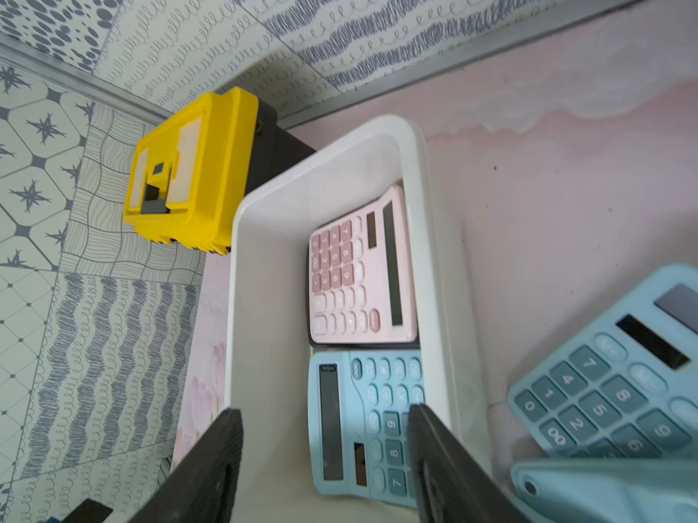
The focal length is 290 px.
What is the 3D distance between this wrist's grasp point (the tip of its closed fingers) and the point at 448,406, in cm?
8.0

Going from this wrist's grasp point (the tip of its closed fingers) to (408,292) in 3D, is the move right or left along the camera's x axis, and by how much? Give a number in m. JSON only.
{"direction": "right", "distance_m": 0.053}

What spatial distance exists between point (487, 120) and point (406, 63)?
14.9 centimetres

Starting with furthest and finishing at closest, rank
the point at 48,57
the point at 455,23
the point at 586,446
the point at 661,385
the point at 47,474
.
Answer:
the point at 47,474, the point at 48,57, the point at 455,23, the point at 586,446, the point at 661,385

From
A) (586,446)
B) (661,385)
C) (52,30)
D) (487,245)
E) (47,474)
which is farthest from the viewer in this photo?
(47,474)

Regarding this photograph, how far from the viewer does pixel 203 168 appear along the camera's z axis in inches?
11.98

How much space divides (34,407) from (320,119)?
70.2 cm

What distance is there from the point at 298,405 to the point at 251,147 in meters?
0.28

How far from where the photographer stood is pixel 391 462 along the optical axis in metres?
0.26

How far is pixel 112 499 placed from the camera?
1.962ft

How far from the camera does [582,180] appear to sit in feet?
0.82

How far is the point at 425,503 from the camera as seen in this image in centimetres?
8.6

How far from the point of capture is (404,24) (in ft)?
1.07

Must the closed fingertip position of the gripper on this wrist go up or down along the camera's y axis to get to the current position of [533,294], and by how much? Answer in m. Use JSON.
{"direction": "up", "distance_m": 0.023}

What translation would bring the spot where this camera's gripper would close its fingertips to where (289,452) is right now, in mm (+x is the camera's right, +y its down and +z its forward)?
(-54, 134, 203)

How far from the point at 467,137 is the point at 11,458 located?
2.825 feet

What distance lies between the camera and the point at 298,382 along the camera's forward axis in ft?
1.06

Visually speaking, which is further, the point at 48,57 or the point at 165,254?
the point at 165,254

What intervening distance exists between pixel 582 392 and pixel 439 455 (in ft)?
0.66

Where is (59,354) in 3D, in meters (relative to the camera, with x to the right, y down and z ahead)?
(-0.550, 0.164, 0.507)

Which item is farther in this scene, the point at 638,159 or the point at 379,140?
the point at 638,159

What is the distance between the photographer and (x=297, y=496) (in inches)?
10.77

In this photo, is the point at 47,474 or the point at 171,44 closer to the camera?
the point at 171,44

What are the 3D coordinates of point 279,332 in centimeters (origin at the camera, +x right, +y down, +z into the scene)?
(-7.7, 7.2, 31.7)

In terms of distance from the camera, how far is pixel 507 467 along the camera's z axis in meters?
0.26

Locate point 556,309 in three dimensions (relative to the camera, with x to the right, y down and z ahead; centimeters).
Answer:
(16.2, 3.5, 24.9)

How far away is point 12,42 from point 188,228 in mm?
460
